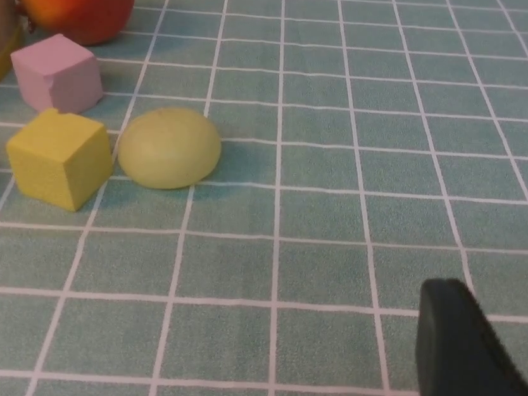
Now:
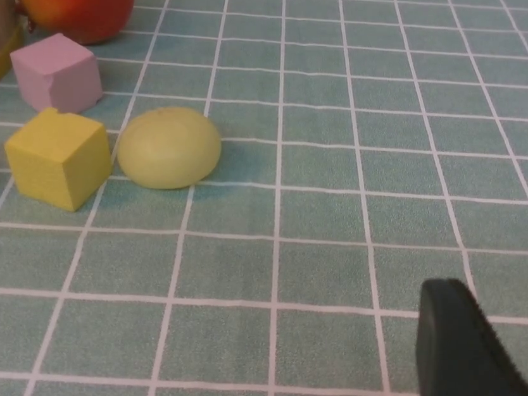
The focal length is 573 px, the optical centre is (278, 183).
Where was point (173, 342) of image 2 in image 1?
[174, 341]
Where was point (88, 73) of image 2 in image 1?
[89, 74]
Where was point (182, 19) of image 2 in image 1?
[181, 20]
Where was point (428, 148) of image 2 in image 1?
[426, 149]
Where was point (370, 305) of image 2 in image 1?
[369, 304]
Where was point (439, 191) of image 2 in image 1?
[438, 192]
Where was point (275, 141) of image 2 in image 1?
[274, 141]
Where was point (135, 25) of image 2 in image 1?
[135, 26]
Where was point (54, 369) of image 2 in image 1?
[56, 367]
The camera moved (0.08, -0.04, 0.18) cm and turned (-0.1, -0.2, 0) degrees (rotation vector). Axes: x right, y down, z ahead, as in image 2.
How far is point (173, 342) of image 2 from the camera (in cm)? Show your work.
Same point in image 1: (174, 341)
Lens distortion: small
With the camera's turn undone = (174, 341) rotated by (0.1, 0.2, 0) degrees = (176, 340)
Disparity in x = 176 - 173 = 3 px, too small to triangulate
Estimated depth ≈ 25.0 cm
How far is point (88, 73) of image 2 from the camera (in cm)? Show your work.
Same point in image 1: (89, 74)
Lens distortion: small
With the camera's turn undone = (89, 74) rotated by (0.1, 0.2, 0) degrees = (91, 73)
Disparity in x = 91 - 88 = 3 px, too small to triangulate
Estimated depth ≈ 35.5 cm
